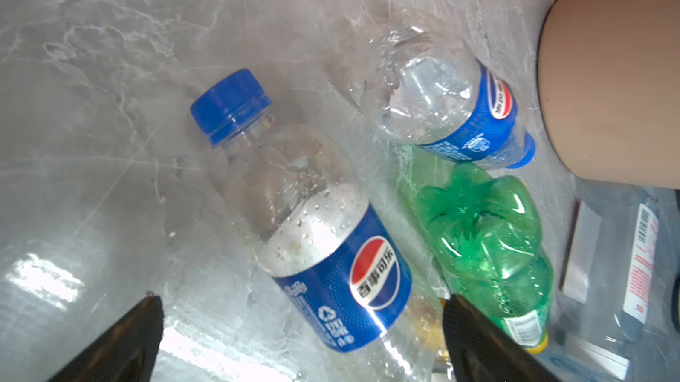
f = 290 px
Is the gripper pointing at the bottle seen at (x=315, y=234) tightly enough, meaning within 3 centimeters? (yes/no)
Yes.
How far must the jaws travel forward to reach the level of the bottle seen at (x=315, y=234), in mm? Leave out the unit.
21
